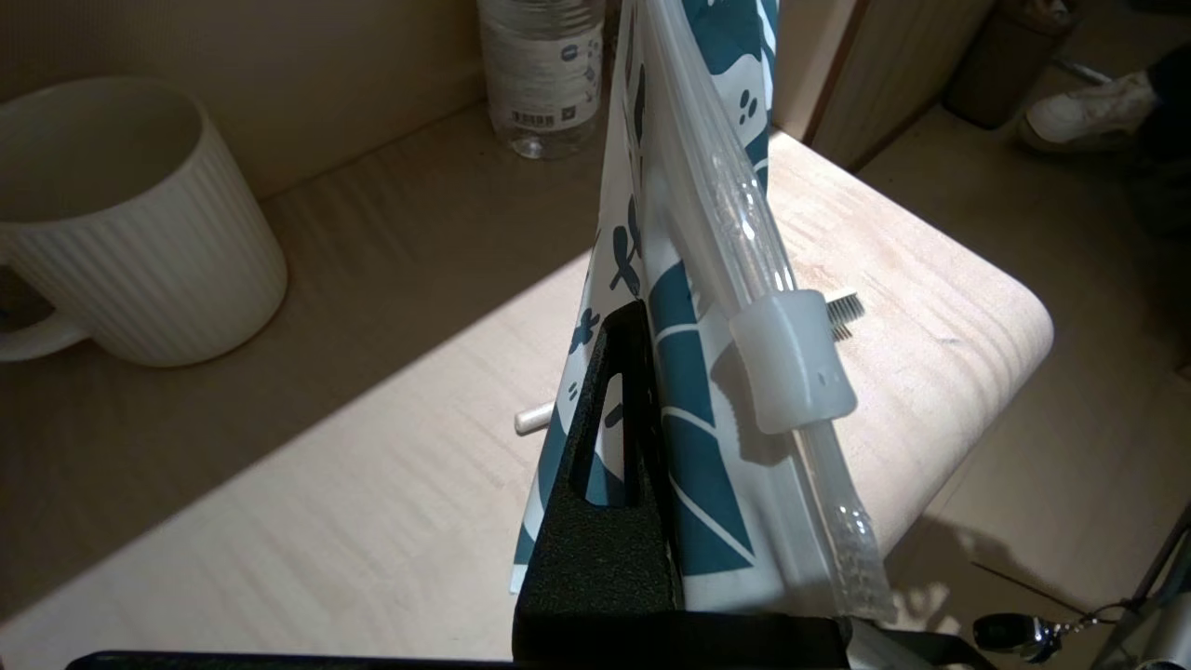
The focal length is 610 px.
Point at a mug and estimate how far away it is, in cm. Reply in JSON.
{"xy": [138, 240], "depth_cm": 22.2}
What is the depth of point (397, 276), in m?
0.314
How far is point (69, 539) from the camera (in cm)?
22.7
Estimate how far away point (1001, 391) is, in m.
0.309
